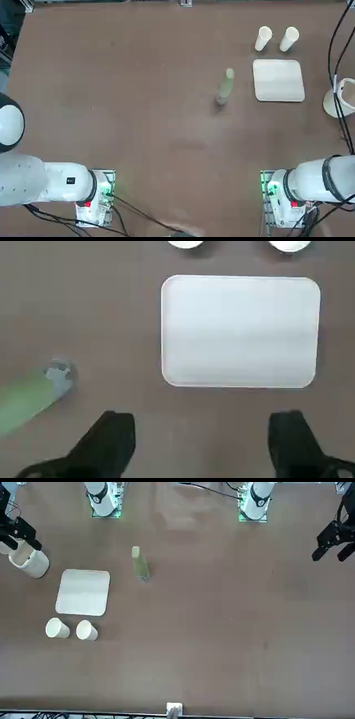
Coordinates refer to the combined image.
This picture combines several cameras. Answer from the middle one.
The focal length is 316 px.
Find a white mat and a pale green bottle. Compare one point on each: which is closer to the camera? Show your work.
White mat: at (241, 331), depth ≈ 61.6 cm
Pale green bottle: at (11, 404), depth ≈ 47.3 cm
Compare the depths: 47.3 < 61.6
Answer: pale green bottle
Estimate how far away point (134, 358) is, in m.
0.628
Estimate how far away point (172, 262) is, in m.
0.603
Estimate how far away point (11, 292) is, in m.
0.613
